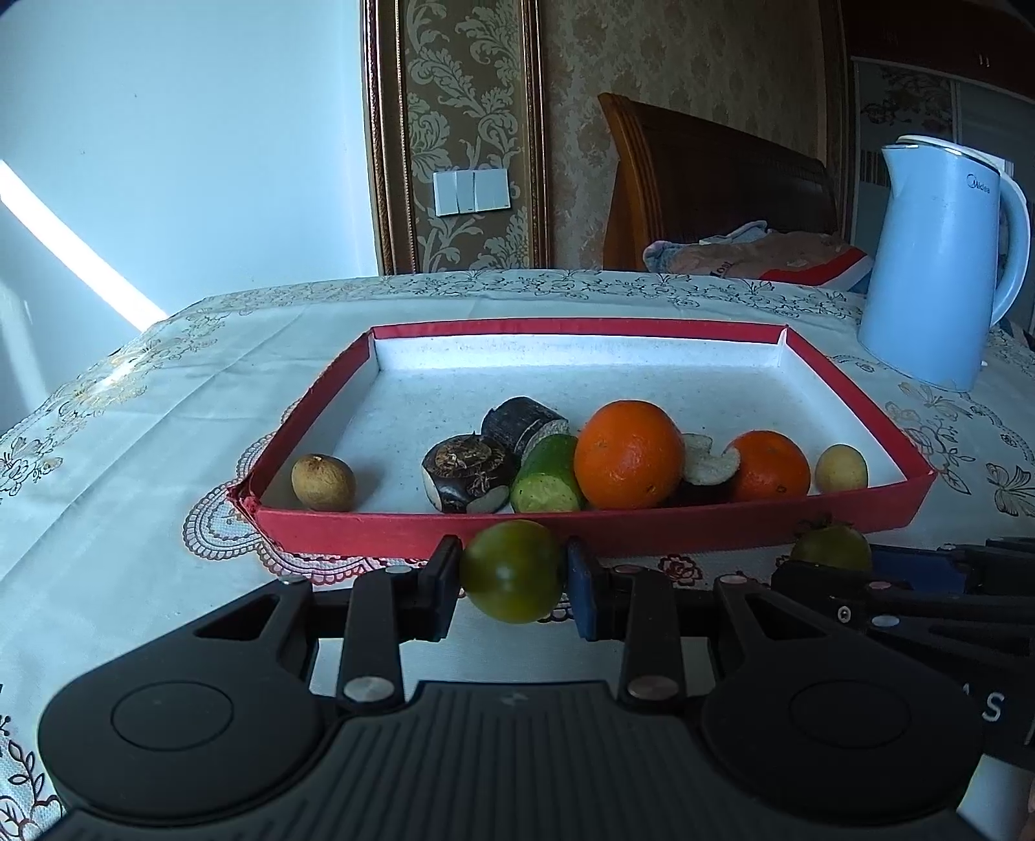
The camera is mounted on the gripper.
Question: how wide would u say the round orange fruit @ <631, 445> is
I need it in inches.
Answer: 1.6 inches

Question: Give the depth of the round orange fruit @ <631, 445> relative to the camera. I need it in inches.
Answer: 6.5 inches

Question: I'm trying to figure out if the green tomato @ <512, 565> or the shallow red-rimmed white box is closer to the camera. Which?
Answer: The green tomato

